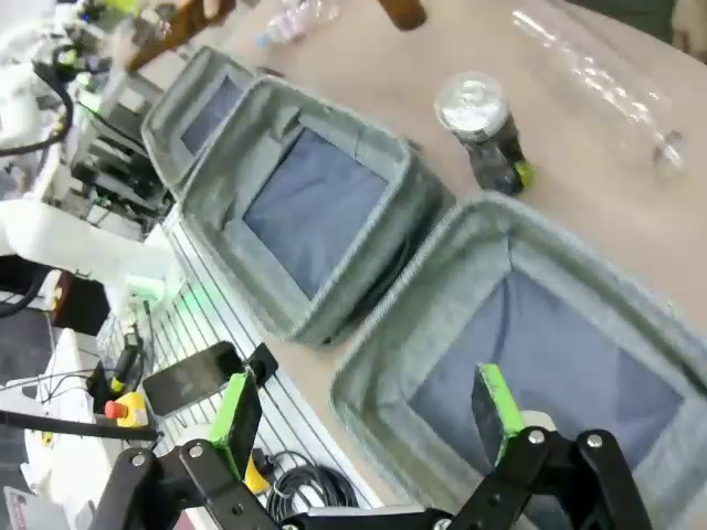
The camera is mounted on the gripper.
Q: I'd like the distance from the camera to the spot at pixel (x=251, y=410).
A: About 5.0 inches
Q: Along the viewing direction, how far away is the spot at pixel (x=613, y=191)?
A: About 12.7 inches
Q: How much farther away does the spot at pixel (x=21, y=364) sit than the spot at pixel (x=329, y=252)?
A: About 76.3 inches
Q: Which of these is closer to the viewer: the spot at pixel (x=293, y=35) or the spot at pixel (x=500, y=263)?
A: The spot at pixel (x=500, y=263)
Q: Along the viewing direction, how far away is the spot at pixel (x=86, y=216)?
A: About 78.1 inches
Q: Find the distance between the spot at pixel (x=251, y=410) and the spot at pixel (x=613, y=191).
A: About 14.3 inches
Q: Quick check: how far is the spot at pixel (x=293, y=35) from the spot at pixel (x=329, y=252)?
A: About 17.4 inches
